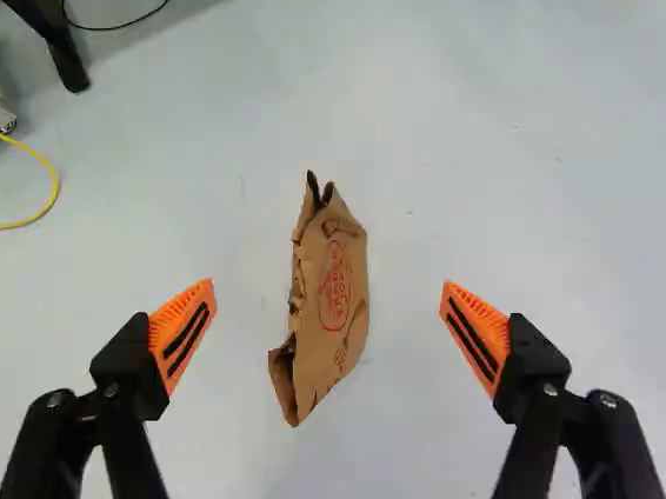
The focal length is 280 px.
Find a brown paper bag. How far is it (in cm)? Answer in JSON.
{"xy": [330, 299], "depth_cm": 54.1}
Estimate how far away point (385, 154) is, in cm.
83.0
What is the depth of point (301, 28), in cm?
93.3
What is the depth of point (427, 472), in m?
0.648
